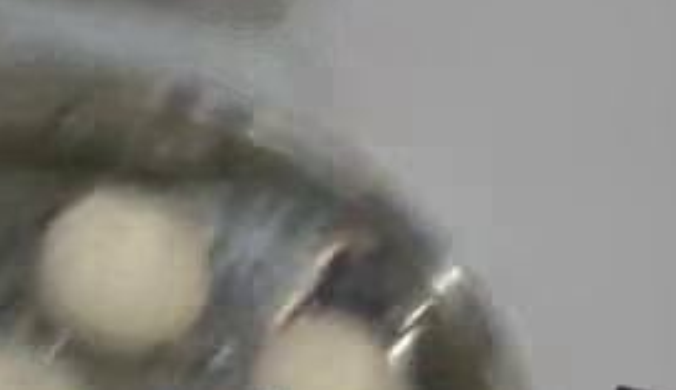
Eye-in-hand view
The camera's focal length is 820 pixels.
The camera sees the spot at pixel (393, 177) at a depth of 0.79m.
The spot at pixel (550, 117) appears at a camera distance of 0.63m.
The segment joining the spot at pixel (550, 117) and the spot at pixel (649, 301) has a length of 0.17m.
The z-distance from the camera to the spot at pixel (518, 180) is 0.66m.
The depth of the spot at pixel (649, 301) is 0.55m.
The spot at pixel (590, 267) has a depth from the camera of 0.59m.
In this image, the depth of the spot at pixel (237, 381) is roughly 0.39m.
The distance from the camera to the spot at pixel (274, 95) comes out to 0.82m.
